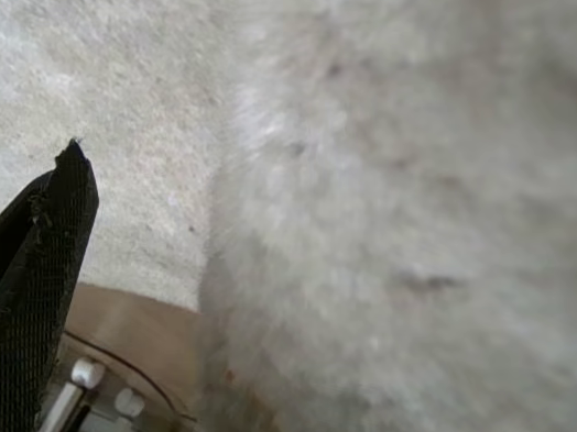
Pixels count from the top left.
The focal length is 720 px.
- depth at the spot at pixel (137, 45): 256 mm
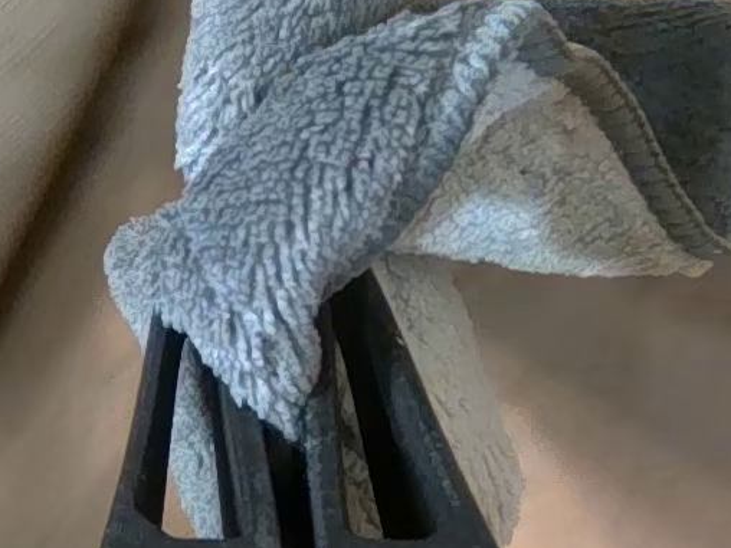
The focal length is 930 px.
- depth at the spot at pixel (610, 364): 314 mm
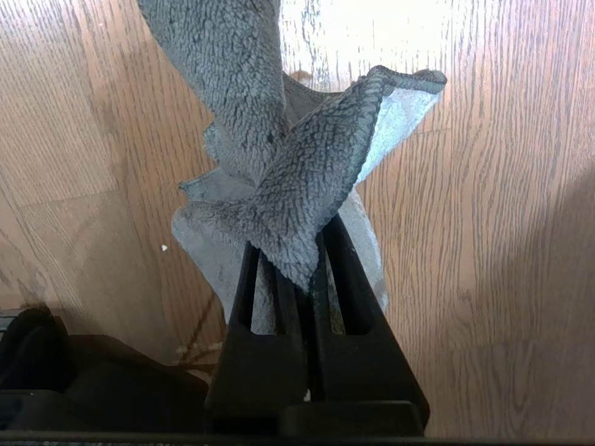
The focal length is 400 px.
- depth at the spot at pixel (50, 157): 433 mm
